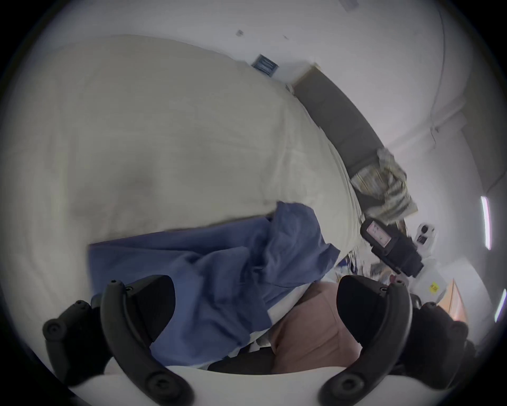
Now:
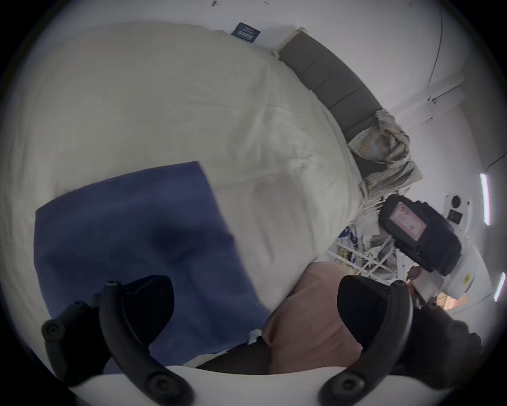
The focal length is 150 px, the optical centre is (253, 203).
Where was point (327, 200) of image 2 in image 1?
[329, 231]
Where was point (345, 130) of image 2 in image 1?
[349, 167]
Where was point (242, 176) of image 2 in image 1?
[267, 210]
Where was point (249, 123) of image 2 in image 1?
[273, 165]
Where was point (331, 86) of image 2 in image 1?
[339, 125]
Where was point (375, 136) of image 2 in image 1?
[375, 174]
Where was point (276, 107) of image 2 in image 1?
[292, 150]
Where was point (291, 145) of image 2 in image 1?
[303, 185]
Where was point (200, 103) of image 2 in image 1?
[237, 146]
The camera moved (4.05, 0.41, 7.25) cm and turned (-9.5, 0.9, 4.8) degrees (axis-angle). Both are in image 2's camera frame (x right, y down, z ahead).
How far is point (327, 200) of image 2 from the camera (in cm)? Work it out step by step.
Match in image 1: (329, 231)
Lens distortion: too large to triangulate
Depth by eye ≈ 38.0 cm
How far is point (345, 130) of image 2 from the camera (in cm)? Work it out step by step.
Match in image 1: (349, 167)
Lens distortion: too large to triangulate
Depth by eye ≈ 60.1 cm
